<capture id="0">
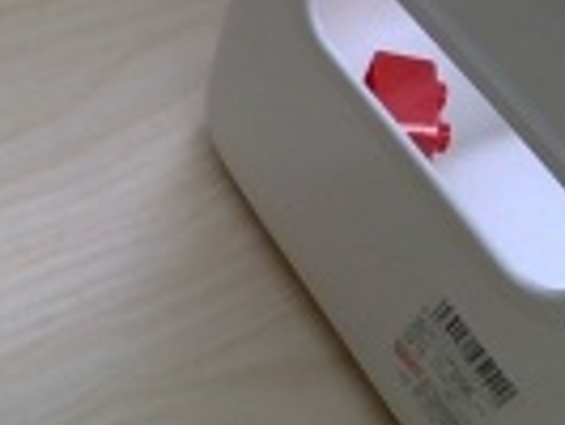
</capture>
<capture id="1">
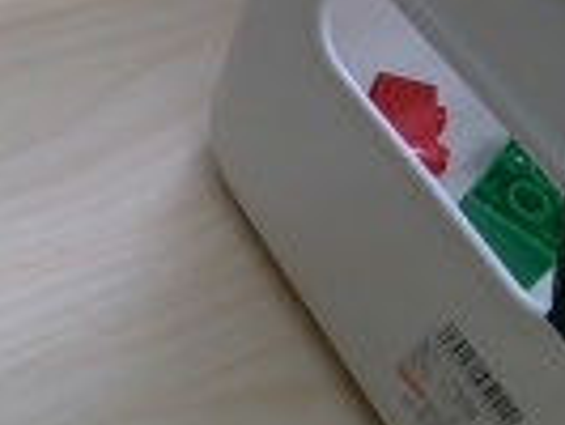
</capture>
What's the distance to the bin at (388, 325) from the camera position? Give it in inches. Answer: 9.1 inches
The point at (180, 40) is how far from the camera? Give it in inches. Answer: 12.7 inches
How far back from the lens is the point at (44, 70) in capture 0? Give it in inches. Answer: 11.5 inches
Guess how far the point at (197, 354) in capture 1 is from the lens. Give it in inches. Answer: 10.2 inches
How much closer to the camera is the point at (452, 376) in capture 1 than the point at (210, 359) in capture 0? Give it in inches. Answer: 1.6 inches
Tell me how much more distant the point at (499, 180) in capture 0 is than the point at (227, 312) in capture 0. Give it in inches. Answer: 1.9 inches
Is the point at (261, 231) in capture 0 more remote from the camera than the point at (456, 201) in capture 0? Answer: Yes
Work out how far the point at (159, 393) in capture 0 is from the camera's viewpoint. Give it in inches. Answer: 9.7 inches
